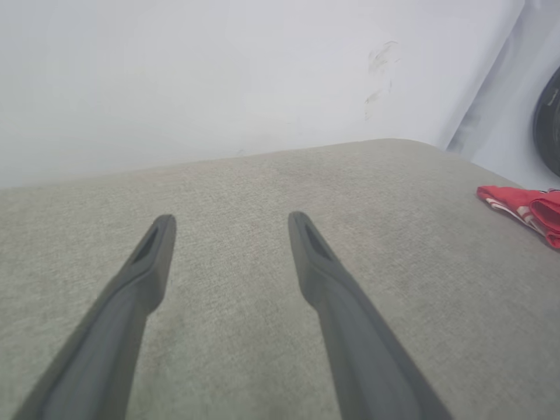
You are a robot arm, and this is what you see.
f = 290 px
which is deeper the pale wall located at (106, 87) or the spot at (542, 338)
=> The pale wall located at (106, 87), I'd say.
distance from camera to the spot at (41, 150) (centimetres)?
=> Approximately 38 cm.
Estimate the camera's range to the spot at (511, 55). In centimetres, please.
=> About 87 cm from the camera.
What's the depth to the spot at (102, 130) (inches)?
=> Depth: 16 in.
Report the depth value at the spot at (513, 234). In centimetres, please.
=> 32 cm from the camera.
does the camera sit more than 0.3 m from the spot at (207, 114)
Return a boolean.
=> true
